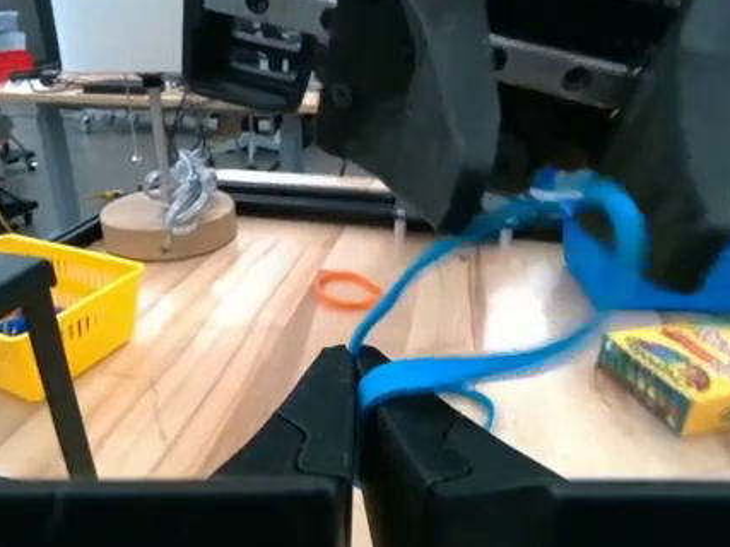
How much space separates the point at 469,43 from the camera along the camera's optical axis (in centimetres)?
9.6

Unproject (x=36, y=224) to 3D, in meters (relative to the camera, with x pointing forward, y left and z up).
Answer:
(2.689, 1.704, 0.255)

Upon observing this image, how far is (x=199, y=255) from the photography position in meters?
0.532

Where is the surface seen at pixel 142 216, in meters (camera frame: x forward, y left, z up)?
(0.529, 0.221, 0.057)

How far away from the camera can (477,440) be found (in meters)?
0.070

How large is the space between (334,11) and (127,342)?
33.3cm

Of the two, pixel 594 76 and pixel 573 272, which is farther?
pixel 573 272

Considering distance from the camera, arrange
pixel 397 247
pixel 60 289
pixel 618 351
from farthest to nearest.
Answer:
pixel 397 247 > pixel 60 289 > pixel 618 351

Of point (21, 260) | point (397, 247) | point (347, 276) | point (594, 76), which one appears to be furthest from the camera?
point (397, 247)

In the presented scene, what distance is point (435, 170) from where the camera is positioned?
8.2 centimetres

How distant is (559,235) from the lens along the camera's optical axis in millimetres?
579

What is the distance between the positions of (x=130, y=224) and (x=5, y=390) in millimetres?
216

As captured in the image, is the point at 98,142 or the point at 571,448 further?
the point at 98,142

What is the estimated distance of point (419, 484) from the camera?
6.3 cm

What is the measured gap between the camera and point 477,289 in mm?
487

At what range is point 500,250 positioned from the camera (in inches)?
22.11

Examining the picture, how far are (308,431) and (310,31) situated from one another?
108 millimetres

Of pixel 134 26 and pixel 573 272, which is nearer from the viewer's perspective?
pixel 134 26

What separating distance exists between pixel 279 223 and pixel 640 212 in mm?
551

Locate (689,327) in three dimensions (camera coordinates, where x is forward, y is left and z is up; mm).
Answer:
(390, -213, -36)

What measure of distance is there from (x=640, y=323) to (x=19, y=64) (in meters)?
2.584

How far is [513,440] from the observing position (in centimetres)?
32.0

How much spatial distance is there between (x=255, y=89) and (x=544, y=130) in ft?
0.268
